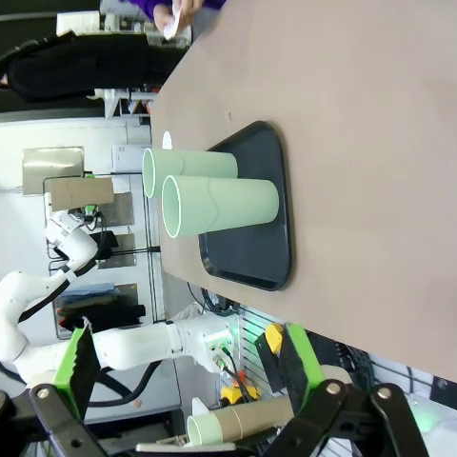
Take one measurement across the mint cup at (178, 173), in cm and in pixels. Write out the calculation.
Actual size: about 17.1 cm
Edges: (142, 173), (237, 173)
Size in the image = 237 - 142 = 95 px
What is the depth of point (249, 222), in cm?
49.5
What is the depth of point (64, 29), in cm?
262.6
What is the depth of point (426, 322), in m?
0.267
